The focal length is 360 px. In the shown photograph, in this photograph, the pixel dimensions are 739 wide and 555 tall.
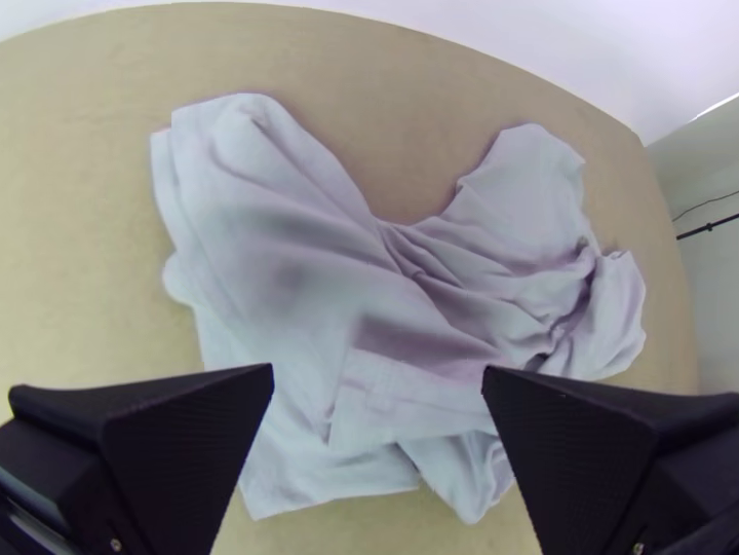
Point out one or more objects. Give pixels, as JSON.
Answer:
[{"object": "cloth", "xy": [289, 257]}]

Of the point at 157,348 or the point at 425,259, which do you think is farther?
the point at 425,259

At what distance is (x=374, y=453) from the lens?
20.0 cm

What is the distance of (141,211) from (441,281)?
0.204 metres

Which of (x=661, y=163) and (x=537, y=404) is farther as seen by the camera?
(x=661, y=163)

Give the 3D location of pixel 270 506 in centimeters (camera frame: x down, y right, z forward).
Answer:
(13.5, -5.9, 17.2)

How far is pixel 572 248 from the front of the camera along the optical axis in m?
0.308

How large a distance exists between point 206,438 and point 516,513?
29.0 cm

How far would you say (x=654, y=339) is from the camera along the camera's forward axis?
1.308 feet

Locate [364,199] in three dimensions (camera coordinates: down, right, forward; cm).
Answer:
(-5.4, -0.3, 24.2)

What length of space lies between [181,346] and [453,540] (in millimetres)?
236

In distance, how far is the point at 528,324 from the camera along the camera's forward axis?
0.869 feet

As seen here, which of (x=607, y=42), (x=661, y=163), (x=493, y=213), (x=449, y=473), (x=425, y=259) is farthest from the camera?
(x=661, y=163)

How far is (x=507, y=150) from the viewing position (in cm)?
29.6

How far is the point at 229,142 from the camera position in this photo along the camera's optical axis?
19.4cm

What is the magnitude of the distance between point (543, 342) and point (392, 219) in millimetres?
159

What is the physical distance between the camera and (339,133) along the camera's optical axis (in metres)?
0.248

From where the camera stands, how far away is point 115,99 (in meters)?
0.182
